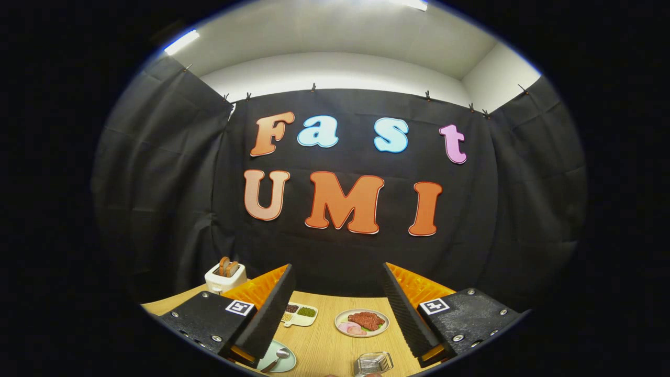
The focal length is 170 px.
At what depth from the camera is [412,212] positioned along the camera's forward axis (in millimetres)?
790

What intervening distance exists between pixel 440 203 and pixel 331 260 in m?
0.652

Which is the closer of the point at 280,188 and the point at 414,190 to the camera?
the point at 414,190

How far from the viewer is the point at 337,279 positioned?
0.788 meters

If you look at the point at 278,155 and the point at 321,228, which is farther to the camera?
the point at 278,155

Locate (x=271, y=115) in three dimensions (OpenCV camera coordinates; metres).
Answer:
(-0.439, -0.592, 0.944)

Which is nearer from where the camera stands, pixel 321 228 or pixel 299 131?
pixel 321 228

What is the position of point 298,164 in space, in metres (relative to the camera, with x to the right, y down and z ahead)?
(-0.216, -0.189, 0.878)

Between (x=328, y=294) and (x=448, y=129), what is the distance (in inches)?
50.71

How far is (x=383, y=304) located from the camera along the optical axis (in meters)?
0.602

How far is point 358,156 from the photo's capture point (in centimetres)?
84.9

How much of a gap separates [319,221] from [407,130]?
0.741 m

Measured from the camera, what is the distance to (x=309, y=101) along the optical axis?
3.055ft

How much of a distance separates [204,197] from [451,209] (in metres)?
1.479

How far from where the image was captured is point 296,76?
39.82 inches

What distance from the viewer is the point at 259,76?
1052 mm

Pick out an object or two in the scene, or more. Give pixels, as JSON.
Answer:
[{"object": "pale green plate", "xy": [285, 362]}, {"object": "wire cutlery holder", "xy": [373, 363]}]

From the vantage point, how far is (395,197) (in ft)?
2.642
